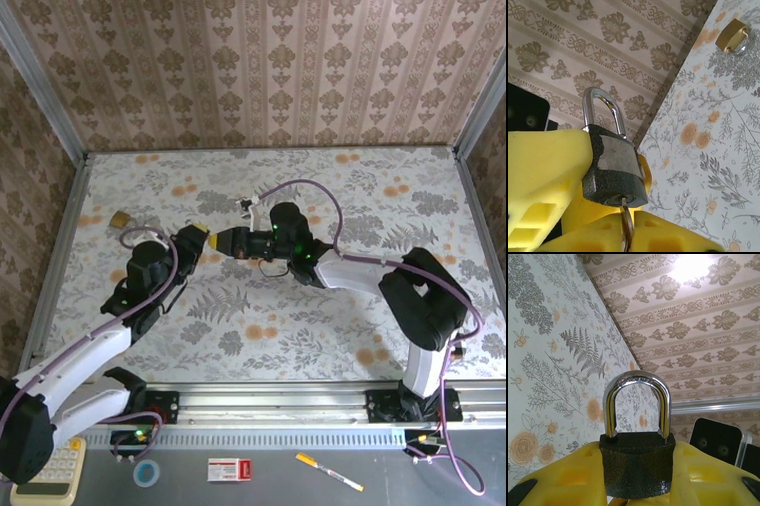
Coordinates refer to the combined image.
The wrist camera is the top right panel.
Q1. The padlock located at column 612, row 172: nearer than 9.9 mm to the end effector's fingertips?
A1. No.

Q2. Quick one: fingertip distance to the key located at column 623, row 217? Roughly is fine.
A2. 0.01 m.

